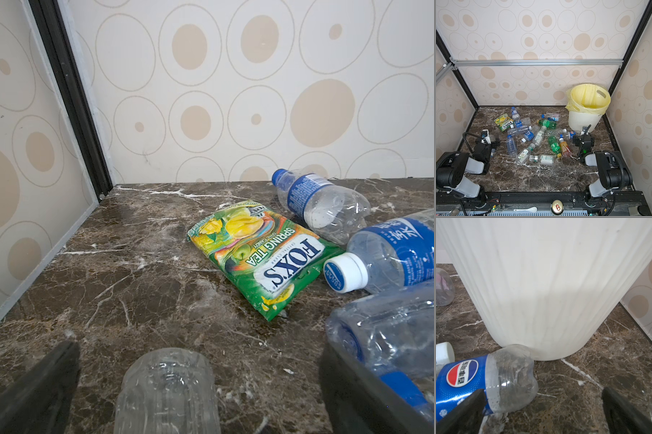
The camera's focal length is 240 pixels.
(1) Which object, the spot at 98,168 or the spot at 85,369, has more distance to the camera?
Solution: The spot at 98,168
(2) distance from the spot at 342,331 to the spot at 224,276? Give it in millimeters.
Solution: Roughly 129mm
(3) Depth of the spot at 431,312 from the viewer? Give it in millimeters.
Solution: Roughly 178mm
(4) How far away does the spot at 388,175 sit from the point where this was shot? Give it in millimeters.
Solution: Roughly 484mm
